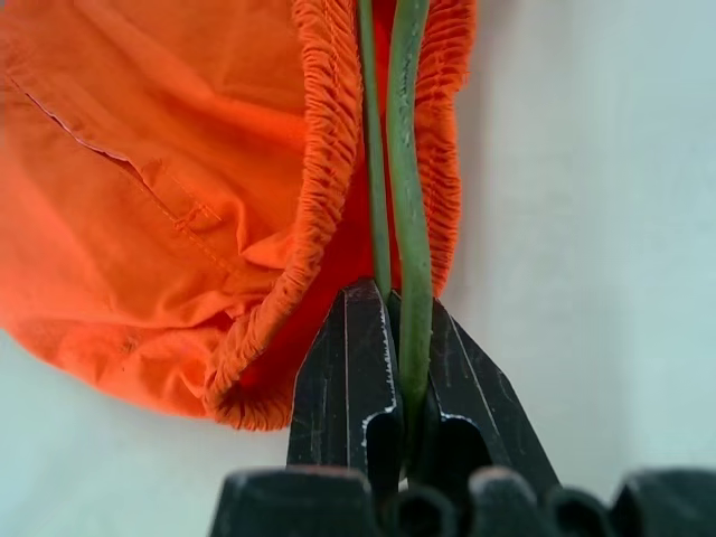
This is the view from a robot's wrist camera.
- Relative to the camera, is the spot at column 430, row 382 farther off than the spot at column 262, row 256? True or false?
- false
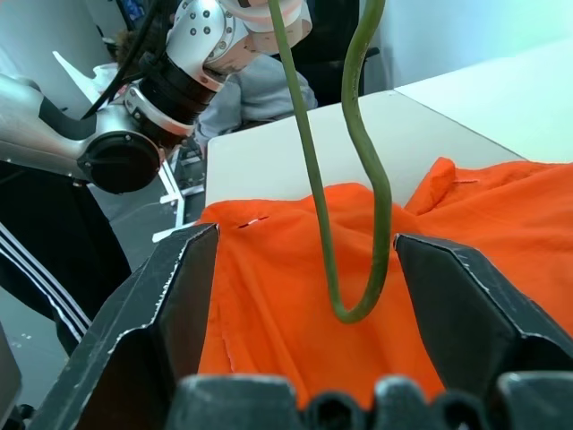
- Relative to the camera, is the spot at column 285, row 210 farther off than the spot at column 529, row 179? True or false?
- true
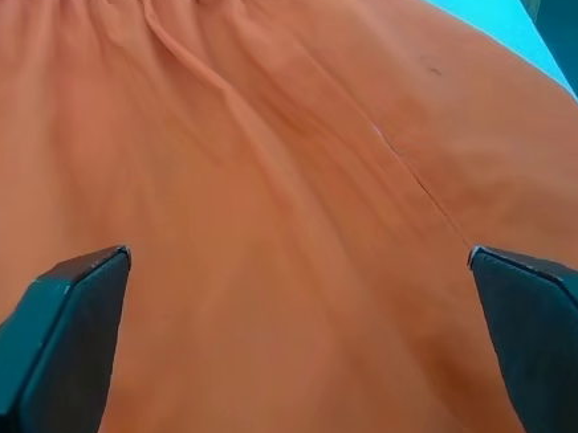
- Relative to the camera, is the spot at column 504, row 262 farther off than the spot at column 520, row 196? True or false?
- false
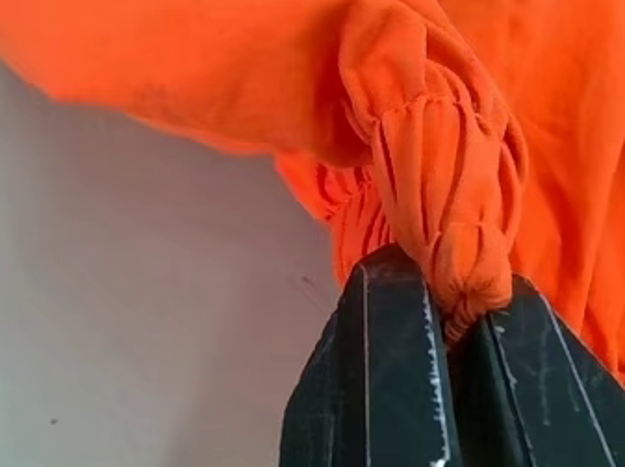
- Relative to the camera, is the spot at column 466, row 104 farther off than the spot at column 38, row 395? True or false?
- false
